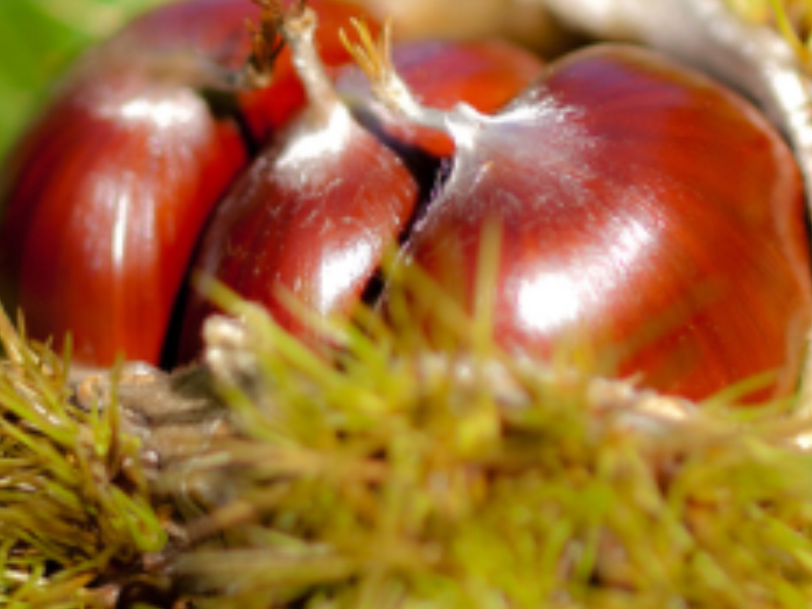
the chestnut @ <628, 225> measured width: 3 cm
the cluster of chestnuts long side: 6 cm
the chestnut @ <628, 225> camera depth: 16 cm
